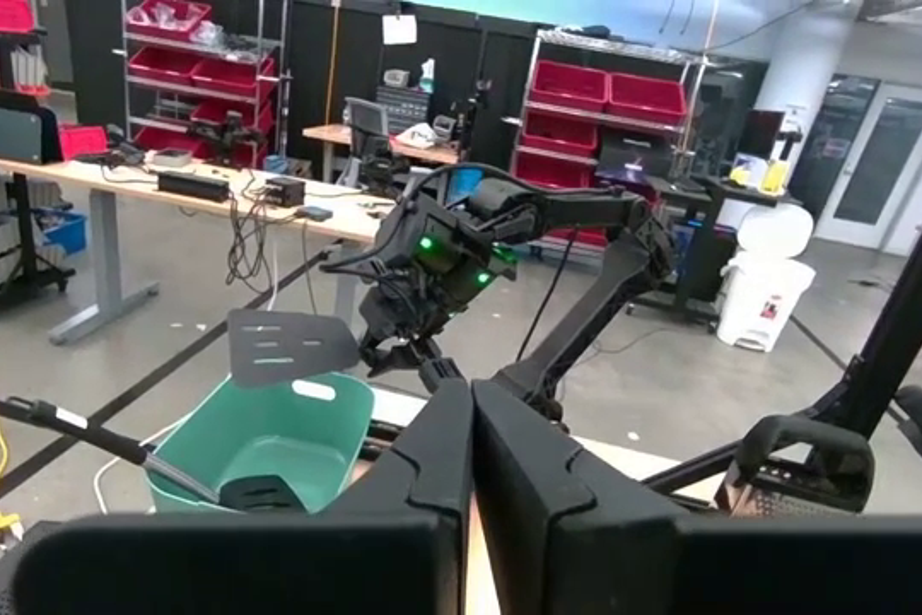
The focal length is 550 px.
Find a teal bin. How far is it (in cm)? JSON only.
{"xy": [285, 429], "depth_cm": 77.4}
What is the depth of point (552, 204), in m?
0.586
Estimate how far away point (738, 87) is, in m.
4.291
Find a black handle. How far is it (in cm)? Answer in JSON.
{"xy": [50, 417], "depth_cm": 46.0}
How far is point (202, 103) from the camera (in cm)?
466.6
